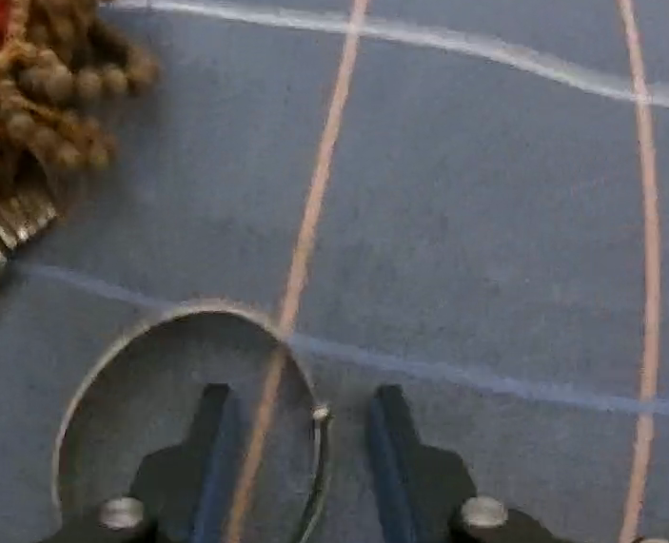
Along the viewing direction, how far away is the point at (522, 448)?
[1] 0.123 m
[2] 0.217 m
1
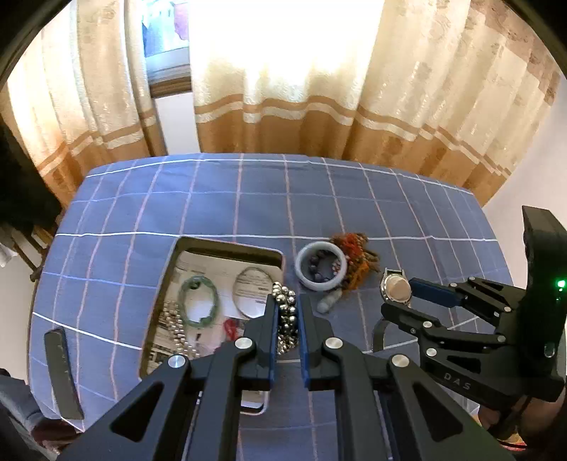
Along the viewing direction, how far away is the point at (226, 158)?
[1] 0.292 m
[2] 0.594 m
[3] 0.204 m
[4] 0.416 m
4
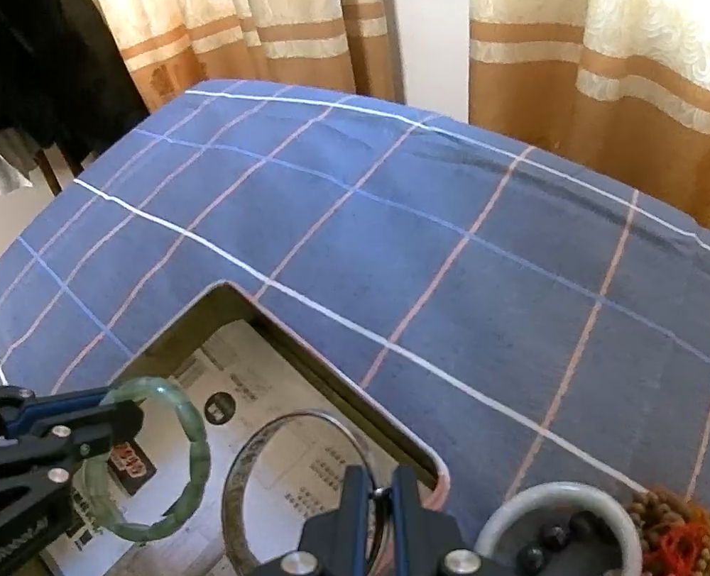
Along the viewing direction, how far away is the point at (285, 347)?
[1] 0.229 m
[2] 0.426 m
1
